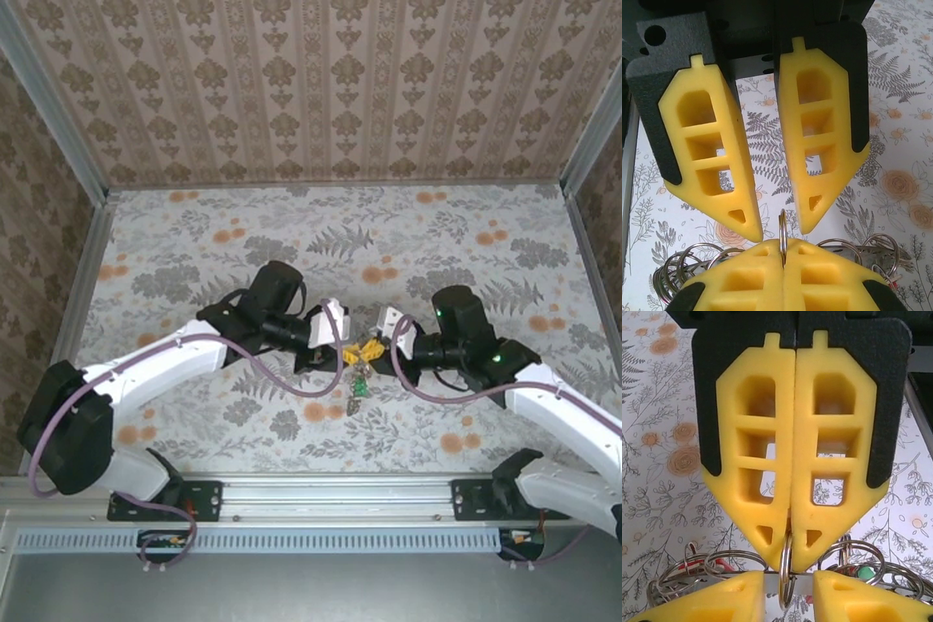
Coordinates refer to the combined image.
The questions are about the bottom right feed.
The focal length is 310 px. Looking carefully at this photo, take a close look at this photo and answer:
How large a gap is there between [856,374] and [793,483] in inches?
1.28

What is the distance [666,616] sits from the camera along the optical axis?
67 millimetres

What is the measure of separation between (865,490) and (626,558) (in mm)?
264

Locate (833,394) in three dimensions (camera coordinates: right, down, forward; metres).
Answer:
(0.015, -0.020, 0.085)

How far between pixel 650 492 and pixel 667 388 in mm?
154

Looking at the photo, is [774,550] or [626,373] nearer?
[774,550]

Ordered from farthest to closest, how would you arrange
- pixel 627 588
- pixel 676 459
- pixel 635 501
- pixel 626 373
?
pixel 626 373 → pixel 676 459 → pixel 635 501 → pixel 627 588

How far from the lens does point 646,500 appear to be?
0.311 metres

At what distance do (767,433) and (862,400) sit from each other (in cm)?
2.6

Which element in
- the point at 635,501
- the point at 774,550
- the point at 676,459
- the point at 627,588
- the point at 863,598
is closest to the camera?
the point at 863,598

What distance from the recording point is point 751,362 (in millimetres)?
79

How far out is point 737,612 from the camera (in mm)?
68

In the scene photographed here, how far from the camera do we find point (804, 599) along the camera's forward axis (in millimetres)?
246

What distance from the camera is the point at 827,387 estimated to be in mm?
81

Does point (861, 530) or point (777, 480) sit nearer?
point (777, 480)

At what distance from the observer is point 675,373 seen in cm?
41.7

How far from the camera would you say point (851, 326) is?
2.81 inches

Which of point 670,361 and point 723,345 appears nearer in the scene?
point 723,345

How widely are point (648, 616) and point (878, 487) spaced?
0.202 ft

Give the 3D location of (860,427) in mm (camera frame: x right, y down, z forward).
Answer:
(21, -10, 77)

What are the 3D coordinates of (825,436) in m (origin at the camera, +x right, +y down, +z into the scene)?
(0.013, -0.008, 0.084)

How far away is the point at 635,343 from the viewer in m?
0.463

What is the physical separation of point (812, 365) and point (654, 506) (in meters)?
0.272
